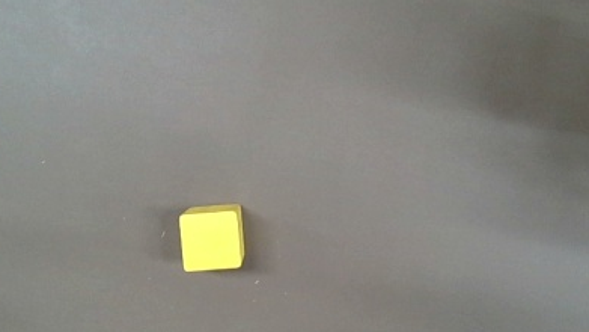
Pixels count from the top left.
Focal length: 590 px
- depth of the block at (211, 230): 0.494 m
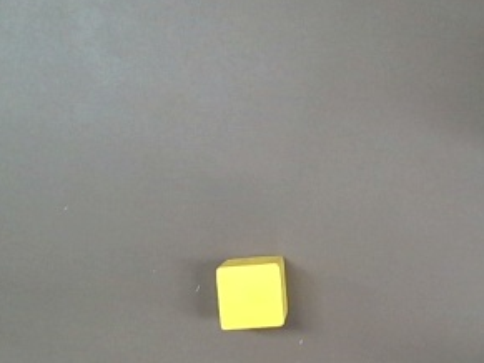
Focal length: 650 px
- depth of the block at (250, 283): 0.494 m
